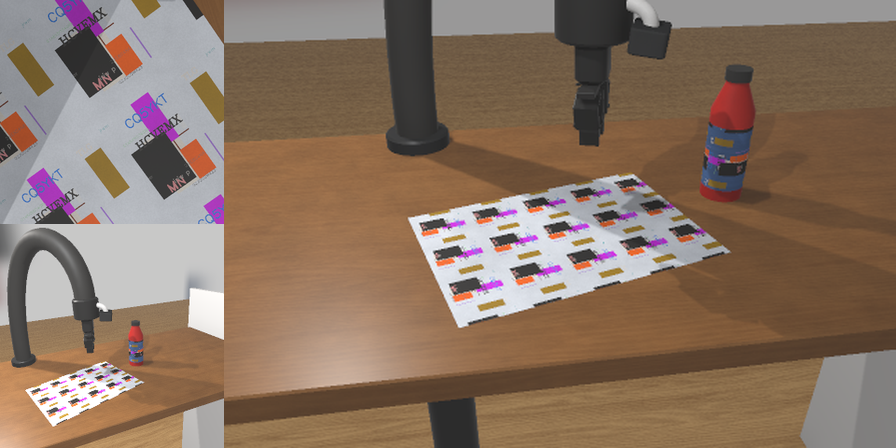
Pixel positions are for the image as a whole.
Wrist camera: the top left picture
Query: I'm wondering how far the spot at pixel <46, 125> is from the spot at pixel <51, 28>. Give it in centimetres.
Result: Approx. 4.7 cm.
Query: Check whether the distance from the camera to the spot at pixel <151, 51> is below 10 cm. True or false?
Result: False.
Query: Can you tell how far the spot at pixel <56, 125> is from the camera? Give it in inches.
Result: Approx. 8.0 in.
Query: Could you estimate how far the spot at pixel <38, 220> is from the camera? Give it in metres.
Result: Approx. 0.207 m.
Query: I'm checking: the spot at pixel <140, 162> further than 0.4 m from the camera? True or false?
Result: False.
